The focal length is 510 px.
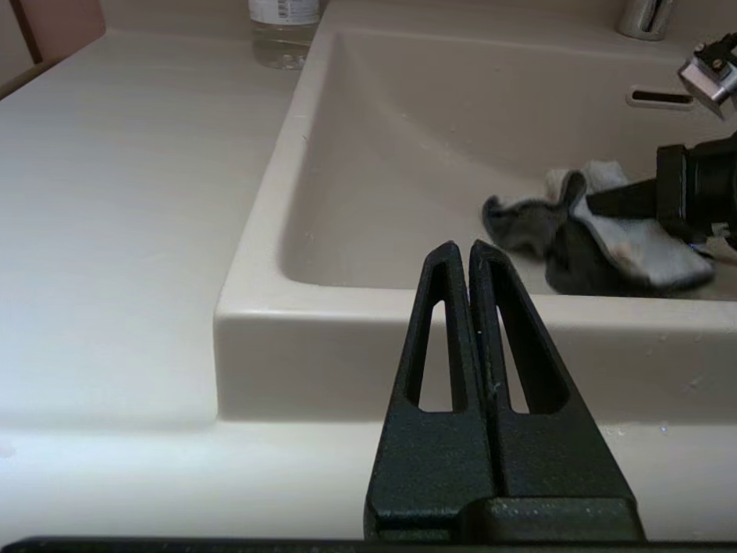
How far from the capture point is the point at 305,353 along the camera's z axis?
0.581 feet

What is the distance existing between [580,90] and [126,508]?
1.459ft

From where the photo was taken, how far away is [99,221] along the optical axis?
0.29m

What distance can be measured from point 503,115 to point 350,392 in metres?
0.34

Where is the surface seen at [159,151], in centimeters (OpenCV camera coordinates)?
(-13.7, -8.2, 35.0)

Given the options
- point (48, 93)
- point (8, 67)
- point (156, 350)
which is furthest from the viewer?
point (8, 67)

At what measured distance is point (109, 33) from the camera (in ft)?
1.67

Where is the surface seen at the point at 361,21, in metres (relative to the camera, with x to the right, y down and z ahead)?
(-0.005, -0.219, 0.438)

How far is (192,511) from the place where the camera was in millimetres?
174

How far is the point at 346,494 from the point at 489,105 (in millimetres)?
364

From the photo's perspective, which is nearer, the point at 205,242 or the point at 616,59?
the point at 205,242

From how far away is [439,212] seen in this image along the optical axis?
383 mm

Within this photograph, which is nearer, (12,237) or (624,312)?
(624,312)

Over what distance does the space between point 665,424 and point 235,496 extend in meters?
0.17

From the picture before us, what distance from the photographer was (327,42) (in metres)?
0.38

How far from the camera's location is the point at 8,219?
292mm

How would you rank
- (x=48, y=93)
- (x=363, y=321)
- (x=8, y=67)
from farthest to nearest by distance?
(x=8, y=67), (x=48, y=93), (x=363, y=321)

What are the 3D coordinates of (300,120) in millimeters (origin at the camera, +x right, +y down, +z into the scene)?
(-35, -82, 271)

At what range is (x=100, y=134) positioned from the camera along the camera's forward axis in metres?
0.36

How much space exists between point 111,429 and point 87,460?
0.52 inches

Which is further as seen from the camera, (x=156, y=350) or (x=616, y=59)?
(x=616, y=59)

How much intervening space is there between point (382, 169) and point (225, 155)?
111 millimetres

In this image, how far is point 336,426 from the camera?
197 mm
